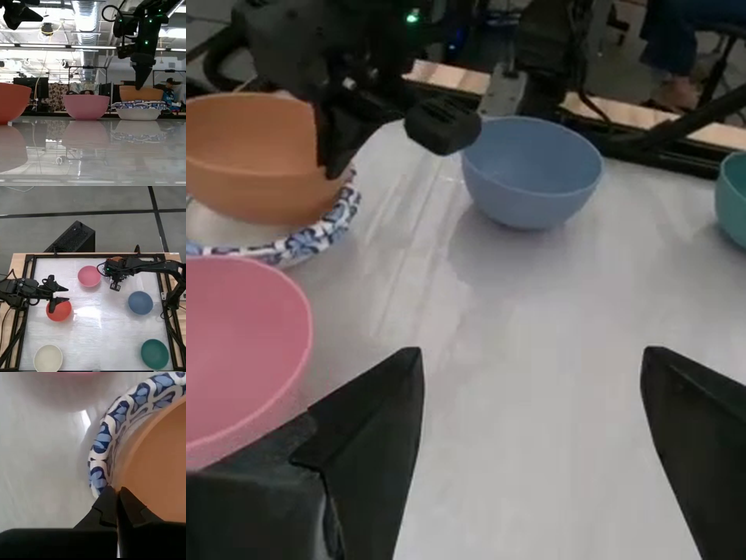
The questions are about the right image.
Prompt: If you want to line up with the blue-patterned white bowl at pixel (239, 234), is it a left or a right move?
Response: Left, as far as I can tell.

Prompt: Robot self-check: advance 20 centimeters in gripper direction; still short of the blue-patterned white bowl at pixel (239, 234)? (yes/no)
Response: yes

